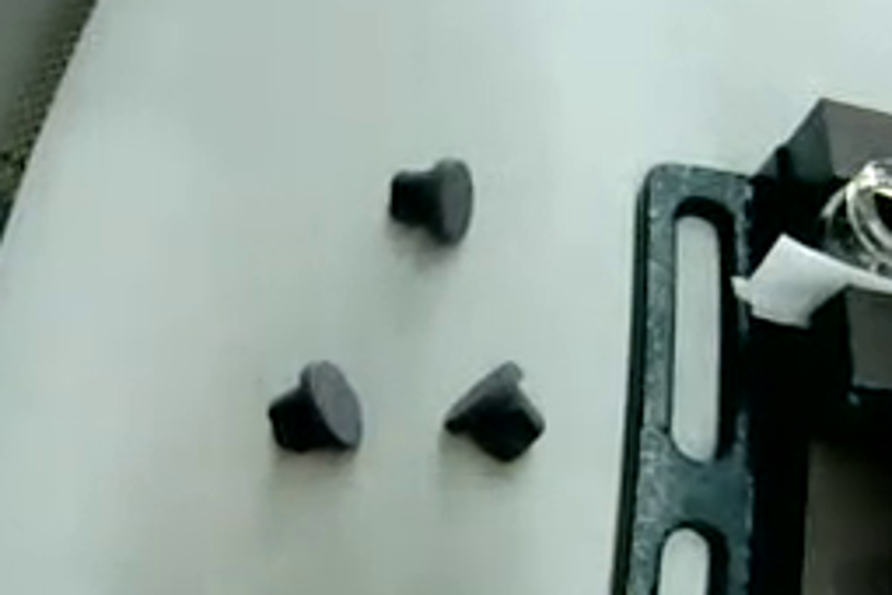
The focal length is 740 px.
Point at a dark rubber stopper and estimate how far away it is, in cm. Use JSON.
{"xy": [498, 418], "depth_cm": 14.2}
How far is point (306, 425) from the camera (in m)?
0.144
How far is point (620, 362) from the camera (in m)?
0.156
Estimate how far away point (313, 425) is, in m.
0.143
